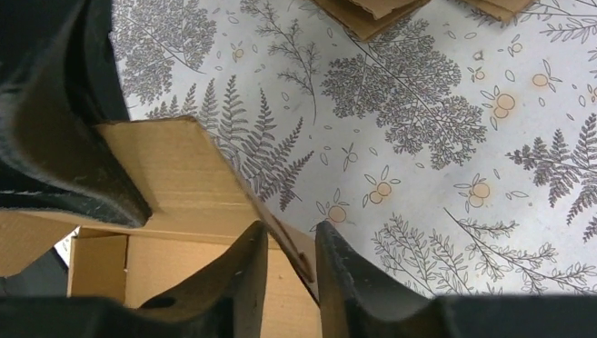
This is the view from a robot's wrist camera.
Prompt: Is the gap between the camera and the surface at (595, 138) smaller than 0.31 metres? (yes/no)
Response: yes

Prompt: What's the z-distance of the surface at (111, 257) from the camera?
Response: 0.295 metres

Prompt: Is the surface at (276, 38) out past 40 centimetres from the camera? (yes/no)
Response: no

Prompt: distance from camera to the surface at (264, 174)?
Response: 0.300 metres

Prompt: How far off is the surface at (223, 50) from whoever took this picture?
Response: 0.332 metres

